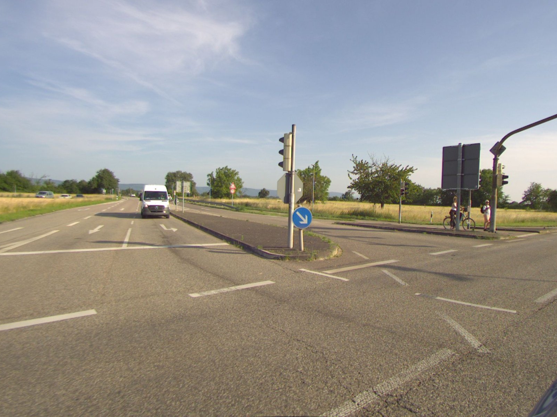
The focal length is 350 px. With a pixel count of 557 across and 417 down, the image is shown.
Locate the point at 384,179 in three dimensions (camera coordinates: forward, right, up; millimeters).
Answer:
(44054, 13705, 3555)

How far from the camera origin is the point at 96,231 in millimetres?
16393

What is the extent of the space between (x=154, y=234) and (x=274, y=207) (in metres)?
29.7

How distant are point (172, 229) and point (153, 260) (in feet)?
28.6

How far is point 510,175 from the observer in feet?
54.1

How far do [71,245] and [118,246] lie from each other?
1.60 meters

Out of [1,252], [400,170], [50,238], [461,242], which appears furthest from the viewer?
[400,170]

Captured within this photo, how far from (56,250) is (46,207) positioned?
110 ft

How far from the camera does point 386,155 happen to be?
47.4 m

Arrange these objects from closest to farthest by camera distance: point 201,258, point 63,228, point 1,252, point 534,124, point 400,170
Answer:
point 201,258 < point 1,252 < point 534,124 < point 63,228 < point 400,170

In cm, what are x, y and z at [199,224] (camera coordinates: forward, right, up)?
(1936, -435, -86)

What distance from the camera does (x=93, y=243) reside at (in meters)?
12.2

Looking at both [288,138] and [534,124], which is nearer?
[288,138]

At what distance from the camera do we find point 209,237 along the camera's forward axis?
46.4 ft

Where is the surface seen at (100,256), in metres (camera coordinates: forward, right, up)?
(9.54, -4.79, -1.24)

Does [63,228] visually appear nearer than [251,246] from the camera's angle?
No

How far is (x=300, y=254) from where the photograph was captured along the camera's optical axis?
916 cm

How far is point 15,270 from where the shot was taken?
7.63 m

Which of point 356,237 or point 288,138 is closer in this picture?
point 288,138

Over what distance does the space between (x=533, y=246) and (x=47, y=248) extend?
1639 cm

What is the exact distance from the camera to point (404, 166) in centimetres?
4636

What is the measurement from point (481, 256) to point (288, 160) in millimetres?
6190

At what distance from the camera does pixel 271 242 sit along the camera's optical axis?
1136 centimetres
